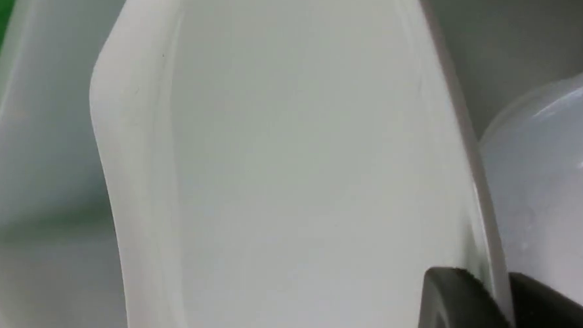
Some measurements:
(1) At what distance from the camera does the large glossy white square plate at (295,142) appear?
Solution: It's roughly 19.7 cm from the lens.
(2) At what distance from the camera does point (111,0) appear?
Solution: It's roughly 40.7 cm from the lens.
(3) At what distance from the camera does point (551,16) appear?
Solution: It's roughly 31.2 cm from the lens.
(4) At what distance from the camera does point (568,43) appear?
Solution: It's roughly 30.6 cm from the lens.
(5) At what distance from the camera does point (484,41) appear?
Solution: It's roughly 33.4 cm from the lens.
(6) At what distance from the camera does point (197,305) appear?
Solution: It's roughly 24.3 cm from the lens.
